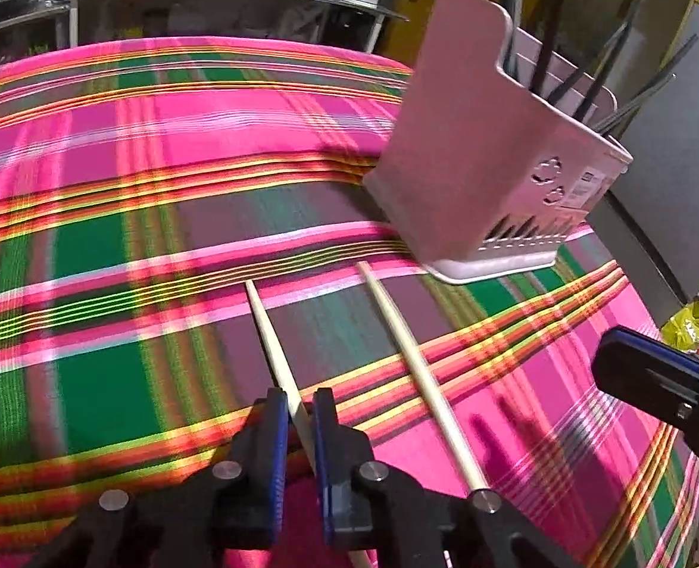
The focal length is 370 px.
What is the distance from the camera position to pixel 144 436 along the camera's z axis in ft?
0.328

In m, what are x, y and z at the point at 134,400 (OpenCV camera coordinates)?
(-0.073, 0.040, 0.106)

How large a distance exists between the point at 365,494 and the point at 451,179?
151mm

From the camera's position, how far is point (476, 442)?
14.0cm

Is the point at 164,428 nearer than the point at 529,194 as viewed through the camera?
Yes

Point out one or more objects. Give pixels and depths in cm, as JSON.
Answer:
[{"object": "plaid cloth", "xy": [27, 258], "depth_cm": 11.8}]

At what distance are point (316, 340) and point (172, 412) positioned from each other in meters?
0.063

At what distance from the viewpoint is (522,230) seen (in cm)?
20.0

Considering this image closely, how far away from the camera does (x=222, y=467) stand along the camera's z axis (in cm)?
7.5

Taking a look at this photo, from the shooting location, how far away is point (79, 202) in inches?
5.79

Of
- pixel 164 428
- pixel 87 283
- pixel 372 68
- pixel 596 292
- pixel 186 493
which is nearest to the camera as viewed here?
pixel 186 493

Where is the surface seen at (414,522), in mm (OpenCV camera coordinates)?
(15, 47, 62)

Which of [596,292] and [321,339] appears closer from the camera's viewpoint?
[321,339]

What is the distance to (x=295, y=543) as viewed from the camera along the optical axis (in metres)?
0.096

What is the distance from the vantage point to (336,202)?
0.677ft

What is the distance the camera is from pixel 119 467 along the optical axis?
0.090 metres

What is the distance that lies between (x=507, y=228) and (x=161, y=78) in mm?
300

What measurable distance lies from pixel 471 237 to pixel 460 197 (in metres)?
0.021
